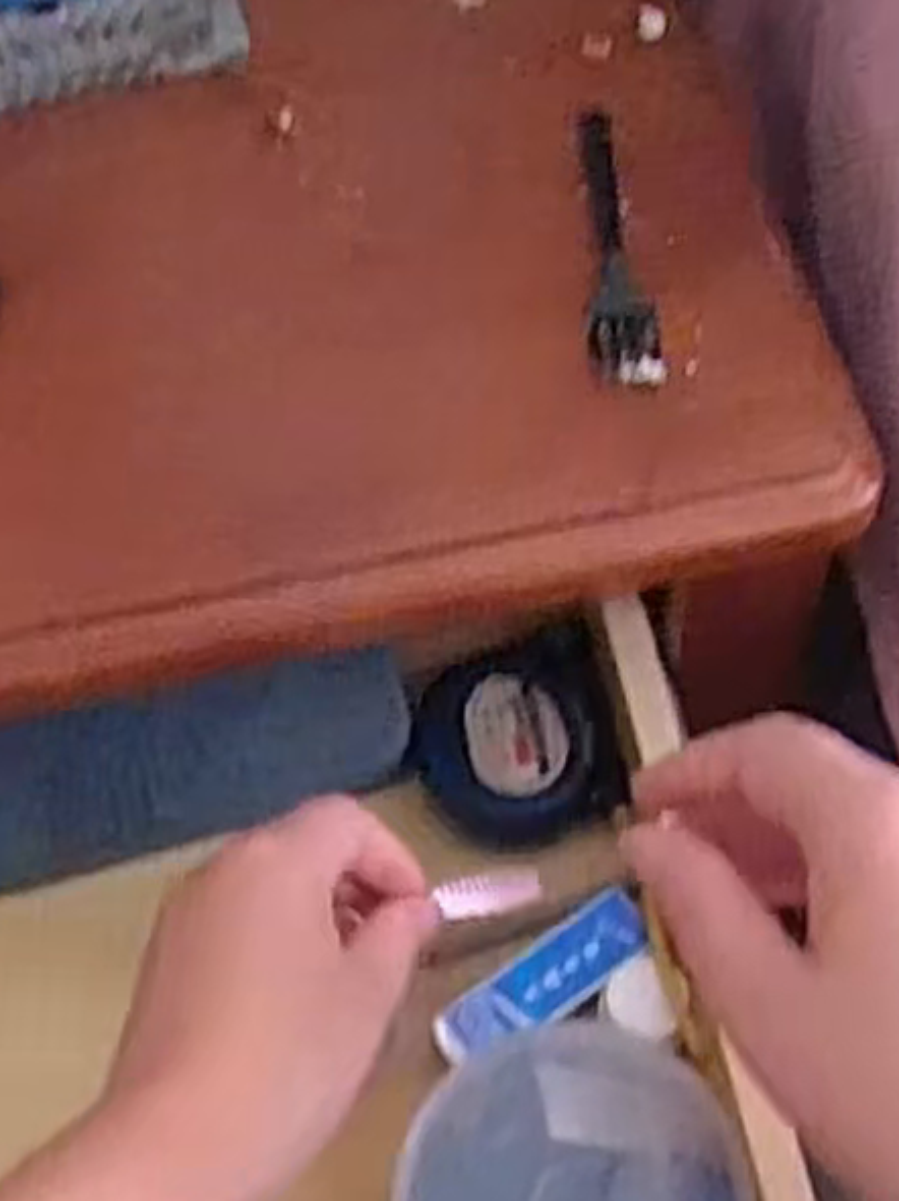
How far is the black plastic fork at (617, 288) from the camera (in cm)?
44.2
